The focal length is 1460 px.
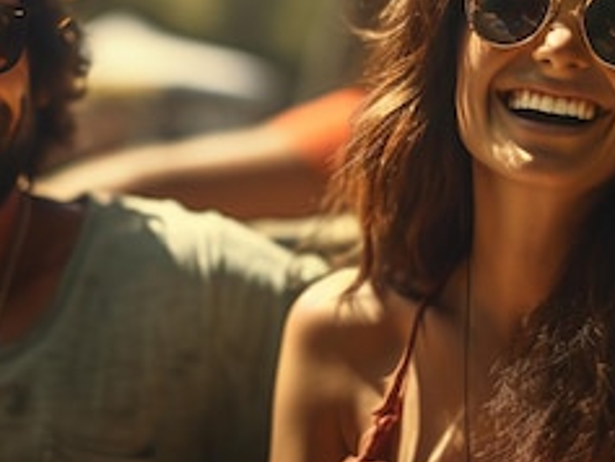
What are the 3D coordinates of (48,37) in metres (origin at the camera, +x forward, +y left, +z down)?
(2.66, 0.47, -0.35)

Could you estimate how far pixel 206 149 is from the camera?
349cm

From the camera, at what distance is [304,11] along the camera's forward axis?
1339 inches

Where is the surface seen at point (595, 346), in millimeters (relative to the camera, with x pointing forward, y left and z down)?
(1957, -384, 154)

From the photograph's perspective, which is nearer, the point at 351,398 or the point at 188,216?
the point at 351,398

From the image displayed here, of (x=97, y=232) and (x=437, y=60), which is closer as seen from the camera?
(x=437, y=60)

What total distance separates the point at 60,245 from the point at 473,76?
972mm

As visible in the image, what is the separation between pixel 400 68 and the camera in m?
2.23

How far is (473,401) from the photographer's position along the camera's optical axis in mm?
2101

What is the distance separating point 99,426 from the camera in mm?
2515

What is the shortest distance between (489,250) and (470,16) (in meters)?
0.36

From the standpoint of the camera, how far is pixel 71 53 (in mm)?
2761

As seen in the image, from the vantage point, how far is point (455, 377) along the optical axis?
2.14m

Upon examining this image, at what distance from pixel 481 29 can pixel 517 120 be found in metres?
0.14

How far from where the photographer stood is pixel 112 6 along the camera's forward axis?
25566 millimetres

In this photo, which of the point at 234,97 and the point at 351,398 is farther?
the point at 234,97

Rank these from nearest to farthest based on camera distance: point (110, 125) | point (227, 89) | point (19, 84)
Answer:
point (19, 84)
point (110, 125)
point (227, 89)

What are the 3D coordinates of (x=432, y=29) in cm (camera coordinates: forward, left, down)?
(216, -18, -30)

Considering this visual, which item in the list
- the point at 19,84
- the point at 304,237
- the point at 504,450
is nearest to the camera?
the point at 504,450

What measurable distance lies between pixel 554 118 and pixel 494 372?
0.38 m

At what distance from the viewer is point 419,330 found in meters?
2.20

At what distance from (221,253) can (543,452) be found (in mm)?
900

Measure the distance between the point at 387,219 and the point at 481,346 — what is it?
0.85 ft
